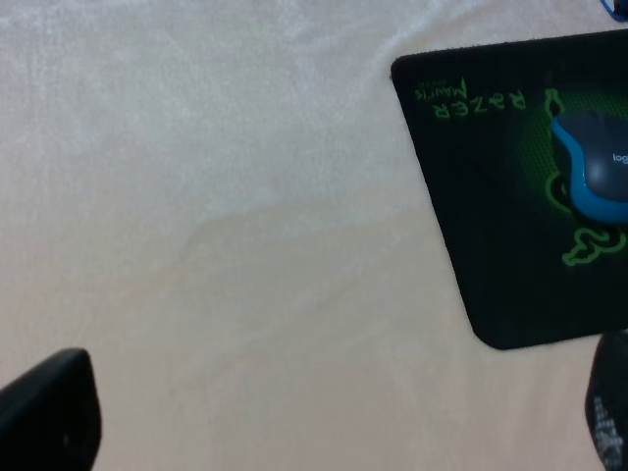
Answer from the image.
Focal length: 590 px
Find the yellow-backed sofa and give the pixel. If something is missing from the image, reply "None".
None

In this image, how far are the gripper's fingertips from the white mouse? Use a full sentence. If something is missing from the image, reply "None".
None

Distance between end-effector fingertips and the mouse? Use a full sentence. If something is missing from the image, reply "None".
The distance from the fingertips to the mouse is 32.3 cm.

